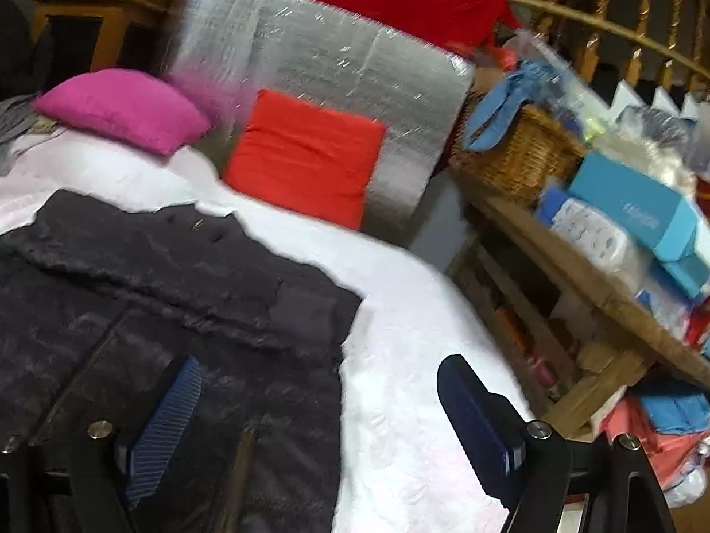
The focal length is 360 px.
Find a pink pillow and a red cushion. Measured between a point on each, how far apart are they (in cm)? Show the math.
Pink pillow: at (129, 106), depth ≈ 63.3 cm
Red cushion: at (304, 158), depth ≈ 93.8 cm
Gap across the image ≈ 37.3 cm
Depth gap = 93.8 − 63.3 = 30.5 cm
Straight-line distance = √(gap across the image² + depth gap²) = √(37.3² + 30.5²) = 48.2 cm
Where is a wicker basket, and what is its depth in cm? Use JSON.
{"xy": [537, 153], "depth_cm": 62.8}
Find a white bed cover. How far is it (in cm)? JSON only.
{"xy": [416, 528], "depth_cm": 26.4}
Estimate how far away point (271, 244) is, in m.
0.670
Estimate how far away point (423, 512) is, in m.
0.283
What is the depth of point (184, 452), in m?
0.250
